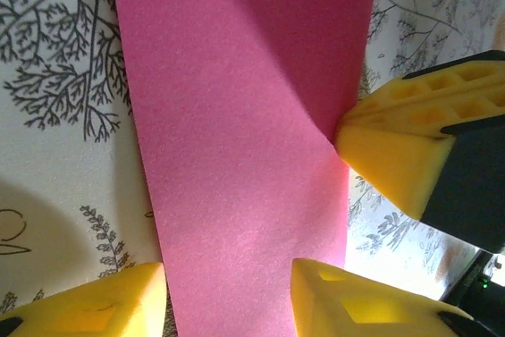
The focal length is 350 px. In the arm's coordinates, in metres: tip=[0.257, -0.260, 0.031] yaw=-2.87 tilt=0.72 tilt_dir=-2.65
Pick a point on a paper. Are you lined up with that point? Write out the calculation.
Paper: at (246, 141)
Spot straight below the gripper: (193, 252)
Offset right in the image ≈ 0.020 m
Offset up in the image ≈ 0.032 m
Image right, in the arm's axes = (cos(yaw), sin(yaw)) = (cos(-2.87), sin(-2.87)) = (-0.963, -0.268)
Image up, in the arm's axes = (-sin(yaw), cos(yaw)) = (0.268, -0.963)
Move = offset right × image right + offset up × image up = 0.020 × (-0.963, -0.268) + 0.032 × (0.268, -0.963) = (-0.011, -0.036) m
Goal = tip + move = (0.257, -0.260) + (-0.011, -0.036) = (0.246, -0.296) m
Distance to move = √((-0.011)² + (-0.036)²) = 0.038 m
Lined up (within 0.02 m)? 0.038 ≥ 0.02, so no
